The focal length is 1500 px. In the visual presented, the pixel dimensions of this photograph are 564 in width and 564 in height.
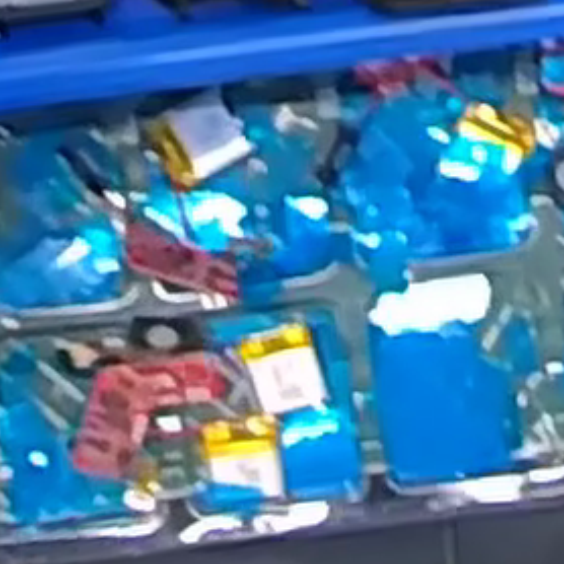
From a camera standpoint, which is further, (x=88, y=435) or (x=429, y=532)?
(x=429, y=532)

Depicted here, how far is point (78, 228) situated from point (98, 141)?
2.2 centimetres

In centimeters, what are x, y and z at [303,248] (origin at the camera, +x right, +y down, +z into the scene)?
(0.5, -0.8, 37.1)

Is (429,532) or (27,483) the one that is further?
(429,532)

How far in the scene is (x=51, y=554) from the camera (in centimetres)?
36.9

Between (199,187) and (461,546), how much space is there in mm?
254

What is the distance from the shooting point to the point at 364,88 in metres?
0.368

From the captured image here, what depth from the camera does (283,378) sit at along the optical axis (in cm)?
37.1

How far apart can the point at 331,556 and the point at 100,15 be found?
0.880ft

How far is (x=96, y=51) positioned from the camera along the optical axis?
360 millimetres

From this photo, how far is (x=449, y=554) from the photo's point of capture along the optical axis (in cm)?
56.9

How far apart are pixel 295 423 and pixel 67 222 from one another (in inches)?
2.95

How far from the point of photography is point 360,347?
37.3 cm

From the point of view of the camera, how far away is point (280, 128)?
374 mm

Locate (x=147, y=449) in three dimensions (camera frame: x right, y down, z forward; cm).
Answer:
(-3.3, 4.1, 37.7)

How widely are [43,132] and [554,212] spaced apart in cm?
12.8

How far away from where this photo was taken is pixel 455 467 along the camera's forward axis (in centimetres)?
37.5

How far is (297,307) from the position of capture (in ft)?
1.238

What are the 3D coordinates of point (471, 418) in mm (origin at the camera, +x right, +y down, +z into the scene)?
(47, 34, 374)
